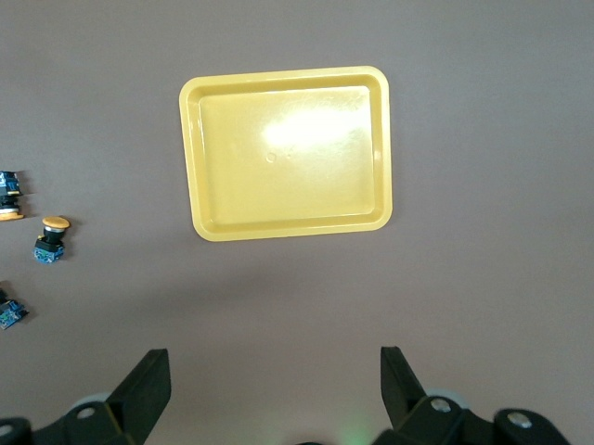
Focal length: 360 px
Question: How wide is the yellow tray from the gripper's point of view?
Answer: Approximately 0.329 m

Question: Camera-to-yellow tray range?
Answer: Approximately 0.605 m

